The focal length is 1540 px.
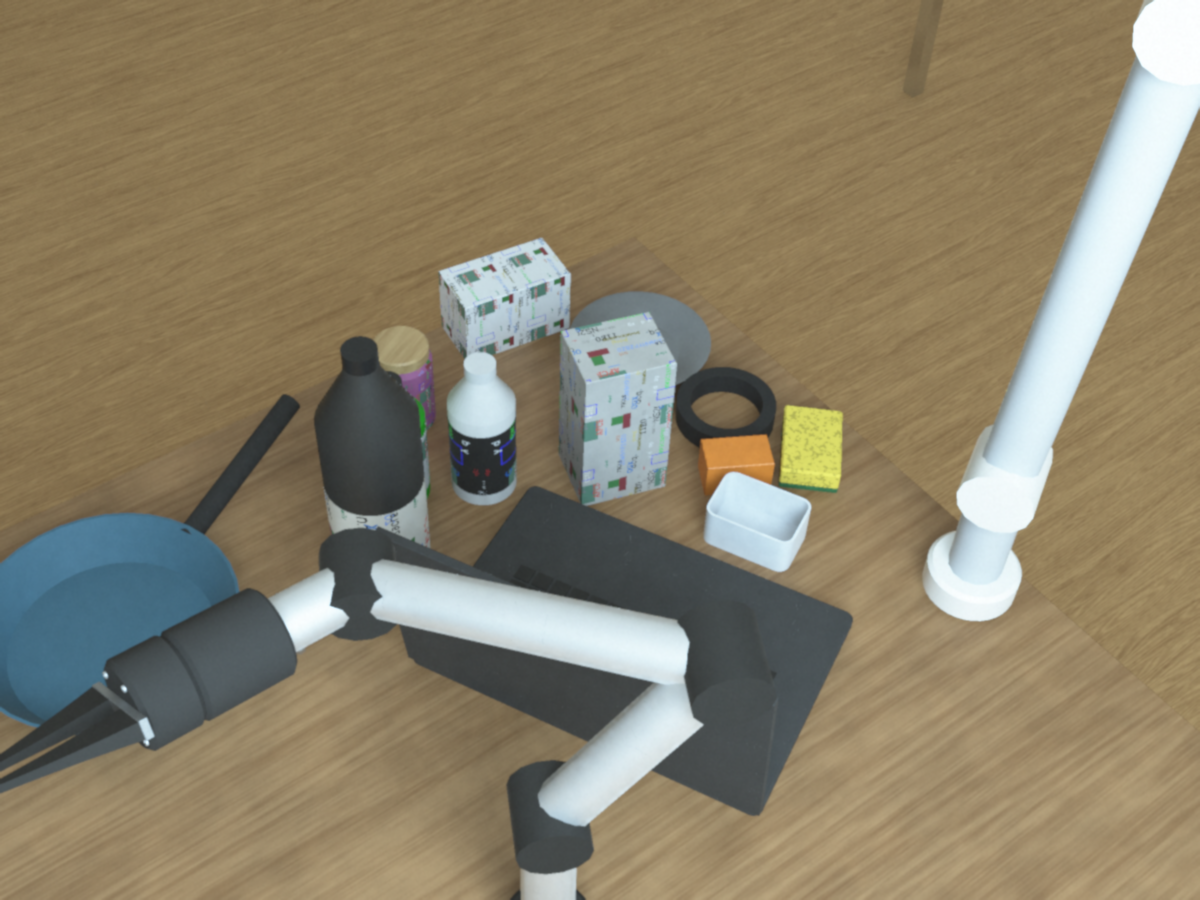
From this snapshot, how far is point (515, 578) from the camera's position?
1457 mm

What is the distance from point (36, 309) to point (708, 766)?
2.025 m

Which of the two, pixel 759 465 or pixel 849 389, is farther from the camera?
pixel 849 389

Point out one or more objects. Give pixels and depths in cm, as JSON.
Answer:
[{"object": "box", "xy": [615, 407], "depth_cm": 144.3}, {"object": "bottle", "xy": [482, 433], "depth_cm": 145.5}]

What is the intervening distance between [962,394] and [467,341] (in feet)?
4.591

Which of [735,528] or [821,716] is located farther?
[735,528]

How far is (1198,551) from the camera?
256.1 cm

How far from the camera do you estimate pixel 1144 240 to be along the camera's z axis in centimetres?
310.1

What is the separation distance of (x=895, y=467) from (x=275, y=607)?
2.484 ft

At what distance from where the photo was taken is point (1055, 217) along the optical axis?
314.1 centimetres

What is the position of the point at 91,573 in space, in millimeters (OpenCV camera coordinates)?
(-480, 117, 1455)

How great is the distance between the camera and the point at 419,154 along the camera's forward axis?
3214mm

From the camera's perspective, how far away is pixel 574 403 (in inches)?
57.68

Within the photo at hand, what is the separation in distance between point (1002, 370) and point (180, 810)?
6.367 ft

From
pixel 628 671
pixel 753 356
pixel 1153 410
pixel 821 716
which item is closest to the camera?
pixel 628 671

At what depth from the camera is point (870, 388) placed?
2.793 meters

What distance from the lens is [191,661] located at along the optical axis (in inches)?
39.18

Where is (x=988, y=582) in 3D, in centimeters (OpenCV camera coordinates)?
(36.3, 12.4, 143.9)
